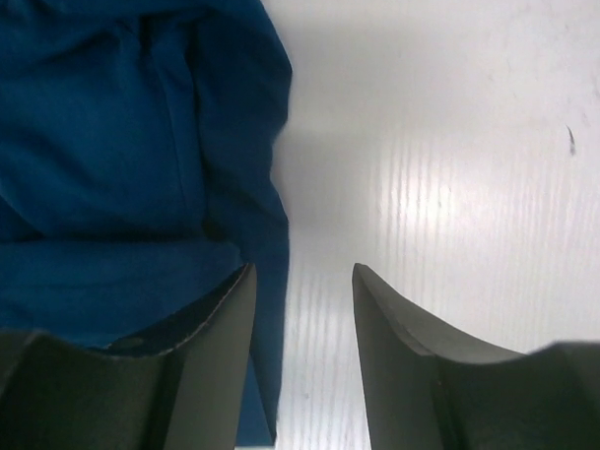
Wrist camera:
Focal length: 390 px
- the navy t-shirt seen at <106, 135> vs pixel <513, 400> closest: pixel <513, 400>
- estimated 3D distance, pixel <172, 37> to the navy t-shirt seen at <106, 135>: 5.5 cm
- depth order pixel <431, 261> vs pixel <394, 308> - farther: pixel <431, 261>
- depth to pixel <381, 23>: 18.8 cm
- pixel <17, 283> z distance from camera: 18.1 cm
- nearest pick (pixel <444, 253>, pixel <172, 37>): pixel <172, 37>
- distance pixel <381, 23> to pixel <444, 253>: 12.2 cm
